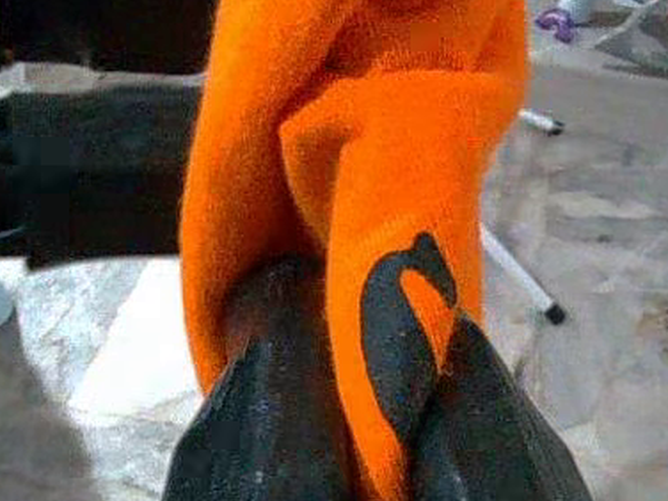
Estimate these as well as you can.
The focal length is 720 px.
nearest to cam (the surface at <436, 107>|the surface at <532, 301>):
the surface at <436, 107>
true distance the surface at <608, 389> to the surface at <532, 301>:
168 mm
farther item, the surface at <443, 119> vs the surface at <523, 237>:
the surface at <523, 237>
nearer item, the surface at <628, 251> vs the surface at <608, 389>:
the surface at <608, 389>
measured depth of the surface at <105, 25>:
154 mm
Euclidean distance the surface at <443, 119> to the surface at <523, 237>:
1178 mm
3D dist the surface at <436, 107> to the surface at <105, 25>:
103 mm
